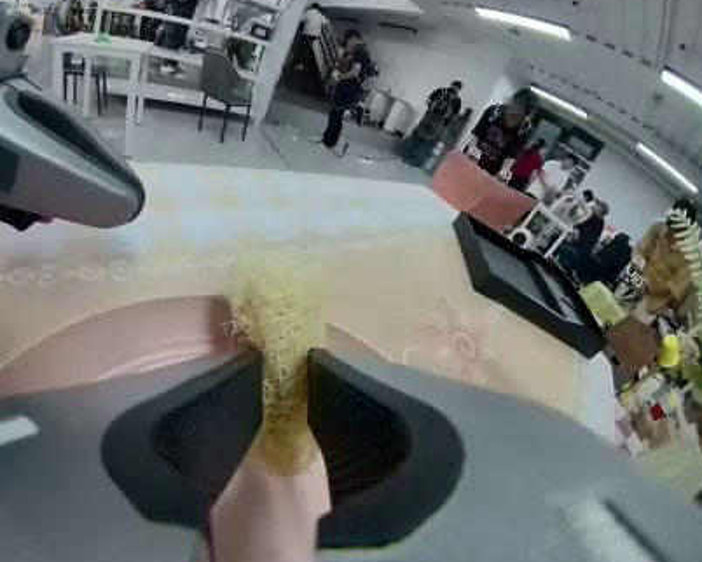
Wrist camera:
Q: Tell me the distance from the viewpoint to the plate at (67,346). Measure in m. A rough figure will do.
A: It's about 0.08 m away.
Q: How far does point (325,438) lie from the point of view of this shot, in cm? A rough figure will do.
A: About 10 cm.
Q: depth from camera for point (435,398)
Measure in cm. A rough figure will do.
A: Point (435,398) sits about 7 cm away.
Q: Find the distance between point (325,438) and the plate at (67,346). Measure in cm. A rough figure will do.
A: My estimate is 12 cm.
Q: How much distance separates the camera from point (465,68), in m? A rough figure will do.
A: Looks like 3.78 m.
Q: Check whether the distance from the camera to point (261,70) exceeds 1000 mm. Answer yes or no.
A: yes
